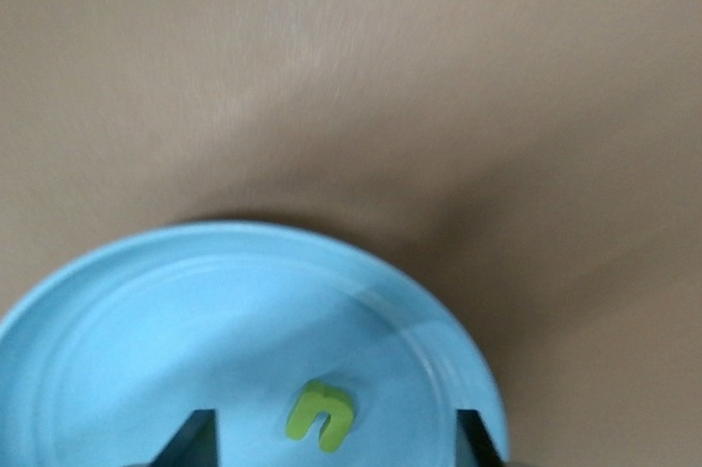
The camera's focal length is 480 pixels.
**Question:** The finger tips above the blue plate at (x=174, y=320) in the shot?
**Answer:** no

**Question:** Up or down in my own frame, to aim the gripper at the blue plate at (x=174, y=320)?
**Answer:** up

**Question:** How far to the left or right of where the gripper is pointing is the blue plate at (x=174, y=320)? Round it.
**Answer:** 6 cm to the left

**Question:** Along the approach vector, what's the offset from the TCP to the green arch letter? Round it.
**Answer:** ~2 cm

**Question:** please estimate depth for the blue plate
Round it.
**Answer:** ~18 cm

